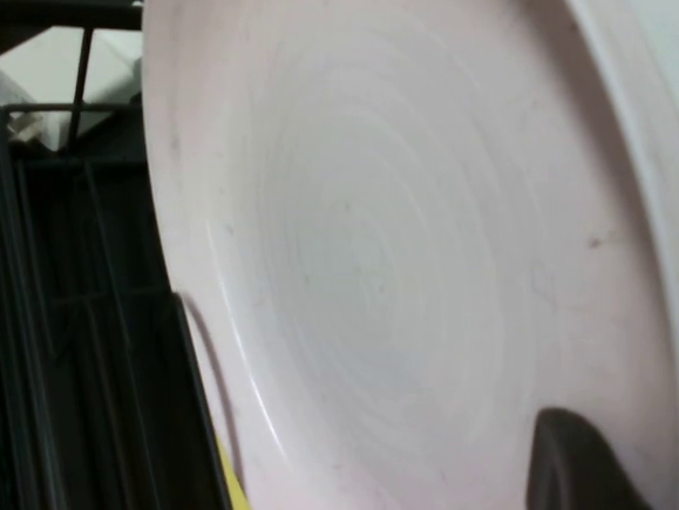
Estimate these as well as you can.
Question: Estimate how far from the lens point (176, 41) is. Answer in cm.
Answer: 21.5

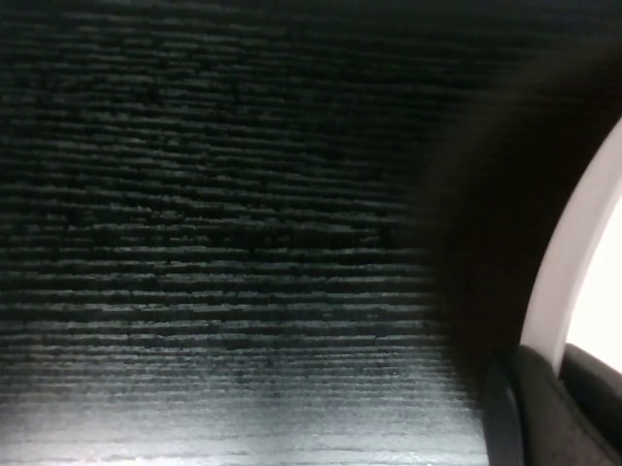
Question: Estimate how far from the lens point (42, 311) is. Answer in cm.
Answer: 18.2

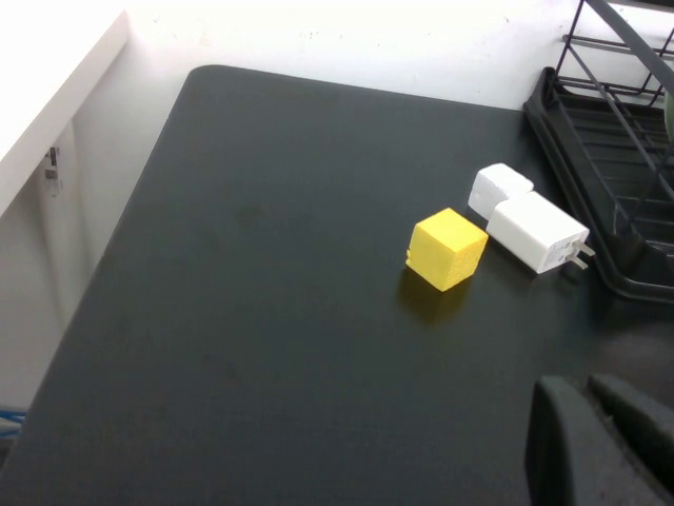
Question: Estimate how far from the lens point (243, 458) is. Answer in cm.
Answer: 31.7

